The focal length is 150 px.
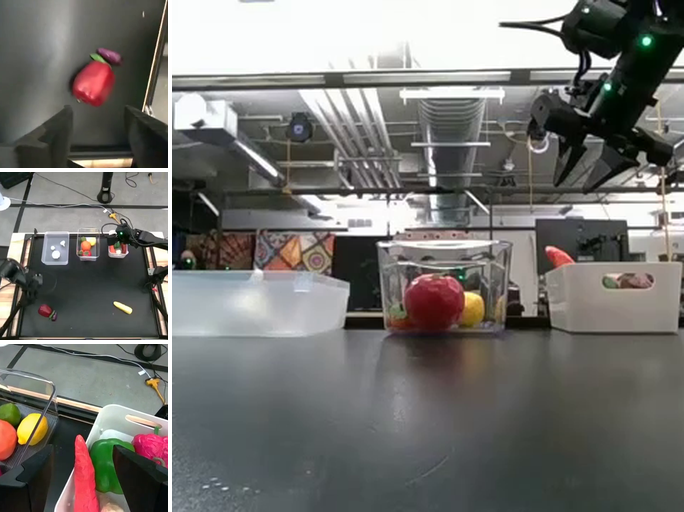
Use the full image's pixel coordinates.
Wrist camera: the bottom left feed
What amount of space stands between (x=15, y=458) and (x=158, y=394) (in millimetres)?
1355

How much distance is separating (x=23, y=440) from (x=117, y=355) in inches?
62.30

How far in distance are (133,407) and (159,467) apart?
131.1 centimetres

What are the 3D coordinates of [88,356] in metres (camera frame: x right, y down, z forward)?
(0.049, -0.757, 1.604)

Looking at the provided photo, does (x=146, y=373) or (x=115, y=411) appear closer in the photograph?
(x=115, y=411)

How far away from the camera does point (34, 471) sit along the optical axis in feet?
0.217

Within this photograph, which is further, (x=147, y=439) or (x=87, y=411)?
(x=87, y=411)

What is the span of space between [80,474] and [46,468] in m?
0.126

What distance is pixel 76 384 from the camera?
1.451 metres

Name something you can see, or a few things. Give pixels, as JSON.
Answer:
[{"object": "lemon", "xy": [32, 428]}, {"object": "green pepper", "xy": [110, 460]}]

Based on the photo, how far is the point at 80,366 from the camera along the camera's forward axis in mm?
1545

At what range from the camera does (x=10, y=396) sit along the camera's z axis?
1.164 ft

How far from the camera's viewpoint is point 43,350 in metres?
1.675

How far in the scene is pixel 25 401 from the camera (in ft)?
1.139

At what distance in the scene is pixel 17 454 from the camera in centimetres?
30.5

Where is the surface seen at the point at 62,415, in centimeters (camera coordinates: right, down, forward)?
(-4.9, -2.9, 34.1)

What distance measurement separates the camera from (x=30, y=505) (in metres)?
0.060

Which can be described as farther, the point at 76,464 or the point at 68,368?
the point at 68,368
